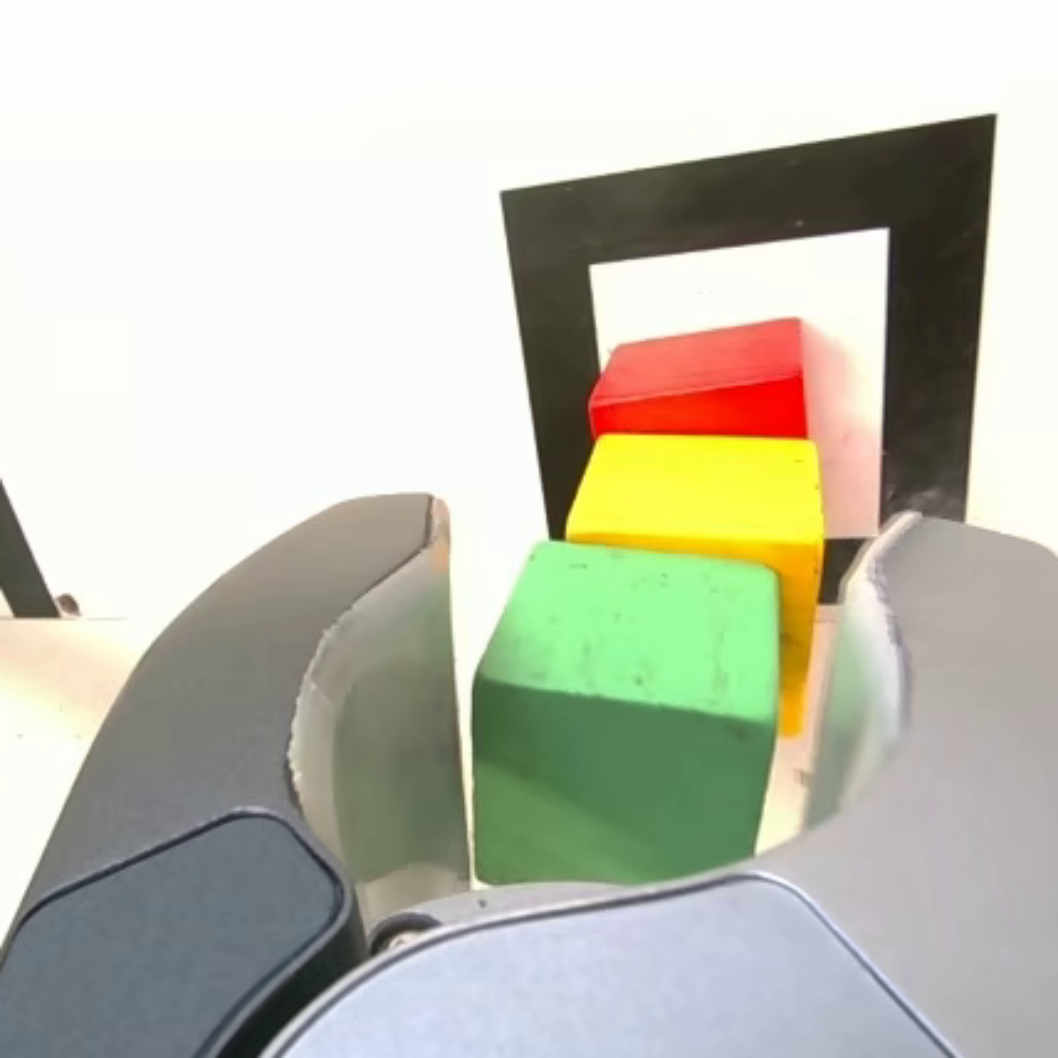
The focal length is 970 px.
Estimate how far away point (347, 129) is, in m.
0.217
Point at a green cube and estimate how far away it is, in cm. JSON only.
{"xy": [681, 755], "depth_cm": 12.1}
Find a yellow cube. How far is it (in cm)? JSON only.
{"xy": [708, 495], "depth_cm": 16.4}
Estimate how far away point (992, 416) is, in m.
0.207
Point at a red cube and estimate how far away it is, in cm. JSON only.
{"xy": [720, 381], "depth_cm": 18.5}
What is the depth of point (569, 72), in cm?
19.9
